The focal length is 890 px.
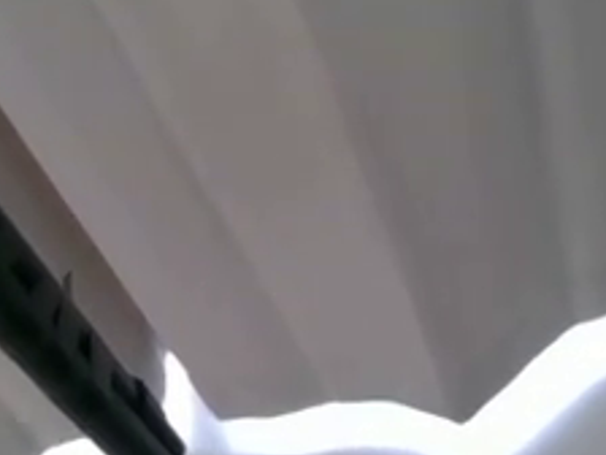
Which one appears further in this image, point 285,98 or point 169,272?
point 169,272

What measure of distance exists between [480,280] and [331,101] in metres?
0.264

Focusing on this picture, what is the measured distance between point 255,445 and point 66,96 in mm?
475

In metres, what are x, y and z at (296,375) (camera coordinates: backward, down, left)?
(-0.914, 0.155, 0.010)

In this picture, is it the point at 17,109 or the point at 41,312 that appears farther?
the point at 17,109

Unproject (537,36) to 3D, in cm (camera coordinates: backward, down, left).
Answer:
(-68.3, -14.3, -17.4)

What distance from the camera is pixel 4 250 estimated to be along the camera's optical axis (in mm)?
343

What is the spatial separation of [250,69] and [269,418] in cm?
46.2

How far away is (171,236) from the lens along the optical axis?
77.3cm

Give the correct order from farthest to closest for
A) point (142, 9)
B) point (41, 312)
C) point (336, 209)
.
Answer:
point (336, 209), point (142, 9), point (41, 312)

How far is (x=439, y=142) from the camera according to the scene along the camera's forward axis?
0.716 m

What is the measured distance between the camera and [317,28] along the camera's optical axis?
61.8 centimetres

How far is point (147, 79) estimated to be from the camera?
25.42 inches

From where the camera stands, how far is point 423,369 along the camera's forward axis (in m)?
0.870

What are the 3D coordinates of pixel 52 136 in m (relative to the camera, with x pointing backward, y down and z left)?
(-0.677, -0.071, 0.198)

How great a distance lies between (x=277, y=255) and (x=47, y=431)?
0.374 m

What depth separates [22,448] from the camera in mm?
951

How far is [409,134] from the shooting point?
69.9 cm

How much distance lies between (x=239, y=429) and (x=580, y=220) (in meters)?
0.424

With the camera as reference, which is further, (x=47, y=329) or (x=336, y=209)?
(x=336, y=209)

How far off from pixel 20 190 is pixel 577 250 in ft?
1.698

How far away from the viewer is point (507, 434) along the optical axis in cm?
89.4

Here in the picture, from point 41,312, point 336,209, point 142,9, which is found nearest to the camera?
point 41,312
